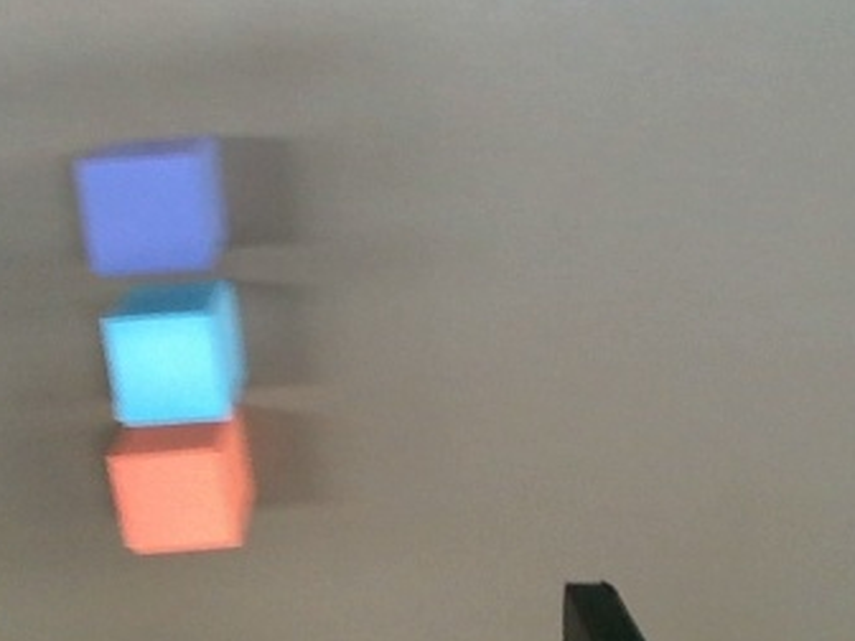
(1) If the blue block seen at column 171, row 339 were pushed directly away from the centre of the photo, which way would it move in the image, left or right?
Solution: left
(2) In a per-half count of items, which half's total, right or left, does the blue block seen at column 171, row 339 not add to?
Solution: right
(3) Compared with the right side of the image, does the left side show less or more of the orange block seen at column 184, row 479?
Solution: more
